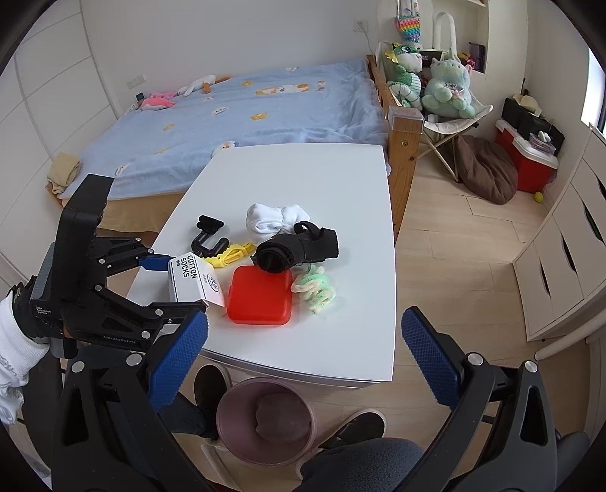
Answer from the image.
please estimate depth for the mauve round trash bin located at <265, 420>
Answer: 49.2 centimetres.
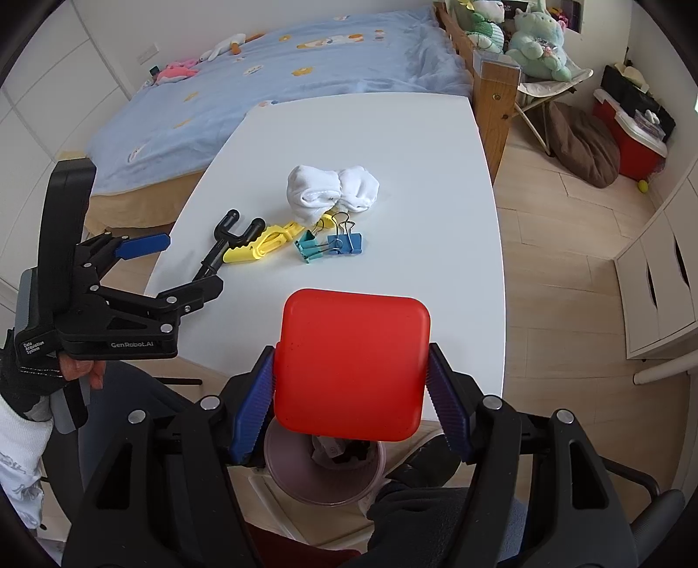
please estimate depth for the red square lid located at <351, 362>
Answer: 10.1 centimetres.
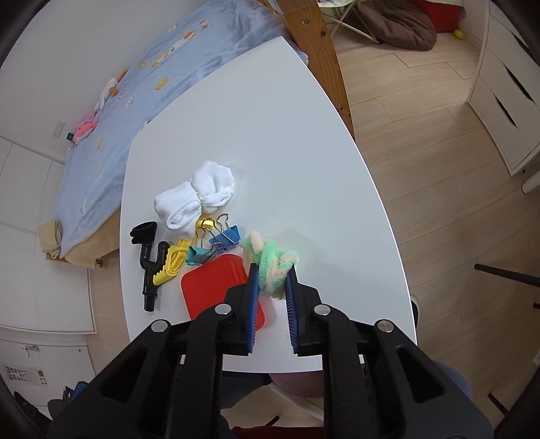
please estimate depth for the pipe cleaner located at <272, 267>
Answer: 11.8 centimetres.
